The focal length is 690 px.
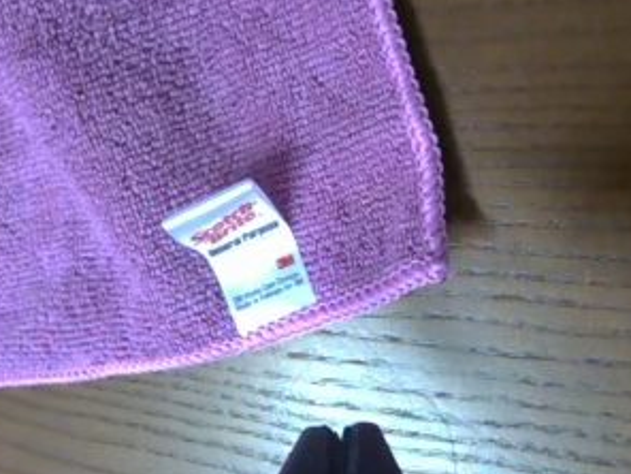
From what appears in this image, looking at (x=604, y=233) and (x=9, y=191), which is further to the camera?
(x=9, y=191)

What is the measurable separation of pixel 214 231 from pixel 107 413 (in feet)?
0.24

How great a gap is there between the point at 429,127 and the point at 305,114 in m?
0.03

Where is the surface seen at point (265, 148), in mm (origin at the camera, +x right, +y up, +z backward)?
(-11, 19, -148)

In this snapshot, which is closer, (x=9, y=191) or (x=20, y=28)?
(x=20, y=28)

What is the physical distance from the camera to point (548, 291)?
0.447ft

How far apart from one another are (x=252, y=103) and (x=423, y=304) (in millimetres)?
56

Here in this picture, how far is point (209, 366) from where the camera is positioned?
173 millimetres

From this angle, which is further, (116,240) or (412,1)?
(116,240)

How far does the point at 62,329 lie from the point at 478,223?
0.352 feet

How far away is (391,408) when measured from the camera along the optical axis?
0.509 ft

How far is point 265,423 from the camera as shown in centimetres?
16.9

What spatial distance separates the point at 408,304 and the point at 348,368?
0.070 feet

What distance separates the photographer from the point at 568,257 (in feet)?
0.44

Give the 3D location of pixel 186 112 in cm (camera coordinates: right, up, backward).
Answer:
(-2.8, 2.7, -15.0)

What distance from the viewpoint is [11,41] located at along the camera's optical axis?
15.3cm

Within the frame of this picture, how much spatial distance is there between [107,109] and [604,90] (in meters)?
0.10

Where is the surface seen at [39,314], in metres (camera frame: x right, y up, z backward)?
(-0.071, -0.020, -0.182)

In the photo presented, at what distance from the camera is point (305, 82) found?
143mm

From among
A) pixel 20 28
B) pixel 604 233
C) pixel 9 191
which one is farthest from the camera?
pixel 9 191

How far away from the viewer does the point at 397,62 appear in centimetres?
13.4

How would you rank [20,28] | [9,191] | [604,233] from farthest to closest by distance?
1. [9,191]
2. [20,28]
3. [604,233]

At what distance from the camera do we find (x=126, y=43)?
14.9cm
